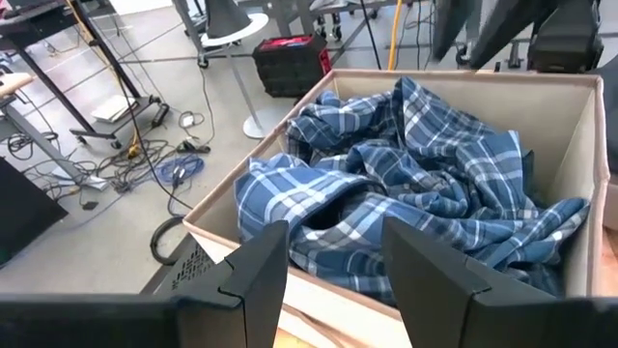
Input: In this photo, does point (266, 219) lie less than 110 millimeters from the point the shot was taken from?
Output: no
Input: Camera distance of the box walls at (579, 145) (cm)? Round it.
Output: 30 centimeters
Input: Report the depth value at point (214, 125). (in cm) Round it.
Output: 243 centimeters
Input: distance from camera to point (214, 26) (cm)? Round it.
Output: 173 centimeters
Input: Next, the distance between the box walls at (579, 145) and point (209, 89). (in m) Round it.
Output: 3.02 meters
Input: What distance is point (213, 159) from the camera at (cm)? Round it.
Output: 210 centimeters
